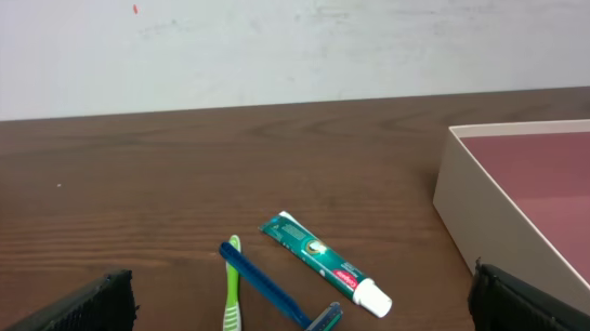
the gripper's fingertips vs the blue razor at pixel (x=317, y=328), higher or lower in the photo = Higher
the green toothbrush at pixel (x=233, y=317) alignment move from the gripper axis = Left: 4 centimeters, down: 14 centimeters
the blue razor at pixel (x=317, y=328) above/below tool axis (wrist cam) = Down: 14 centimeters
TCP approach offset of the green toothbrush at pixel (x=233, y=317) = 11 centimeters
